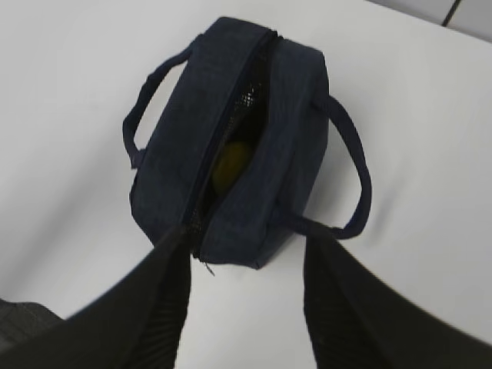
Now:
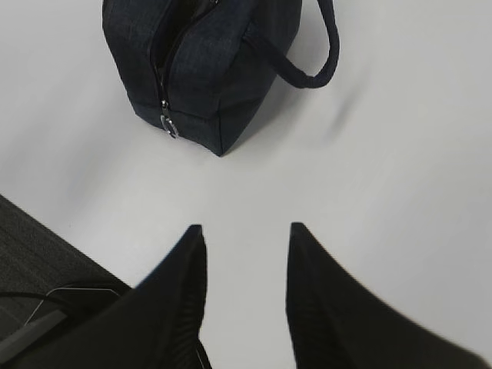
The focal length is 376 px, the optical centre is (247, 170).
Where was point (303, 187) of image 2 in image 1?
hidden
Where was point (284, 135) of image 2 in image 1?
hidden
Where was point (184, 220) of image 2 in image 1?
[233, 343]
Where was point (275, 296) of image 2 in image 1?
out of view
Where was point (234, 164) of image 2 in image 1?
[276, 279]
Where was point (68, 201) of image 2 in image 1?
hidden
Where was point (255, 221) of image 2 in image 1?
[303, 341]
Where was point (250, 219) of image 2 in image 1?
[298, 339]
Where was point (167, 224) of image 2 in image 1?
[217, 348]
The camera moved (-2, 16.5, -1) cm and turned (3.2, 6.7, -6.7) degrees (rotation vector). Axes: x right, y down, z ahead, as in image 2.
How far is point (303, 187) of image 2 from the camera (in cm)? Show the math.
Match in image 1: hidden, so can't triangulate
Depth by eye ≈ 45.1 cm
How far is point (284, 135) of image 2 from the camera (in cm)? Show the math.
Match in image 1: hidden, so can't triangulate
Depth by eye ≈ 47.2 cm
